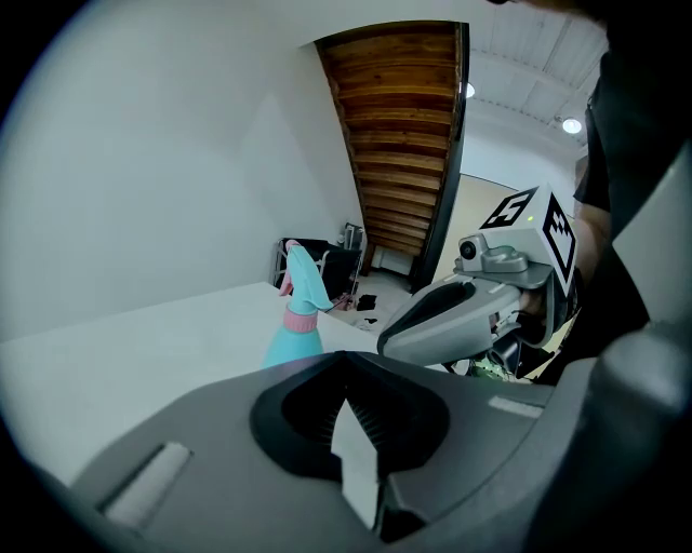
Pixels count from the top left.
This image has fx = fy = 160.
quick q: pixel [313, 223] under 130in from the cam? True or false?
true

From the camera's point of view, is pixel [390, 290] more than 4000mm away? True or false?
false

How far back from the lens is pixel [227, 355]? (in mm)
224mm

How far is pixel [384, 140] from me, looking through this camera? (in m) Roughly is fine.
1.51m

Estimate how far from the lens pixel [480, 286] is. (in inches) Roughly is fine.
4in

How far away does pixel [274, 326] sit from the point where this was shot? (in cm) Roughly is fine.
34cm

